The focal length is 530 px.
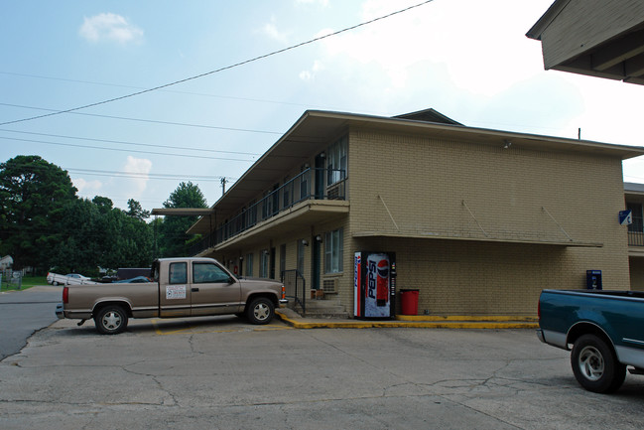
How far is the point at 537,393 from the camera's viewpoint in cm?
714

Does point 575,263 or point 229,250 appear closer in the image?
point 575,263

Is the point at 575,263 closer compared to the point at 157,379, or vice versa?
the point at 157,379

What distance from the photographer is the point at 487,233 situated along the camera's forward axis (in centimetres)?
1795

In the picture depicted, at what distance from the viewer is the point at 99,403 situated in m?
6.28

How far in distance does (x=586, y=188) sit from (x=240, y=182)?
51.7 ft

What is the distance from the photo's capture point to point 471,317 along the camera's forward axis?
54.0ft

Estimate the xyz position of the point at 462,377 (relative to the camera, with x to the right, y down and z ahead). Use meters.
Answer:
(2.17, 2.50, 8.16)

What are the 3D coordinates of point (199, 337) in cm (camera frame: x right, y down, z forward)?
(-279, 279, 1211)

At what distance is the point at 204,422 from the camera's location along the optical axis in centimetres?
548

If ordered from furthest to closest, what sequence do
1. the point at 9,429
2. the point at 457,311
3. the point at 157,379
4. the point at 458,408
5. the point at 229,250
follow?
the point at 229,250, the point at 457,311, the point at 157,379, the point at 458,408, the point at 9,429

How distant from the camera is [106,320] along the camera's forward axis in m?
12.7

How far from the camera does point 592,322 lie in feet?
23.8

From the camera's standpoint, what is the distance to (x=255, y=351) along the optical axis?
33.4 feet

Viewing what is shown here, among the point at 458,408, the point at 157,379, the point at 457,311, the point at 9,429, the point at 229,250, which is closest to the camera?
the point at 9,429

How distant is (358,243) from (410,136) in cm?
413

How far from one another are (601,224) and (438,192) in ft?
23.1

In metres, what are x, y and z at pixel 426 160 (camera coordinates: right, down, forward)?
(3.46, -1.81, 17.61)

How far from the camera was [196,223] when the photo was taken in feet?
153

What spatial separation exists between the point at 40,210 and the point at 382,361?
7729cm

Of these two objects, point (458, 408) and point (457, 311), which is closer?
point (458, 408)

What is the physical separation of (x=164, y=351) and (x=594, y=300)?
7.54m

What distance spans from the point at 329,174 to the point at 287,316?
18.6 ft
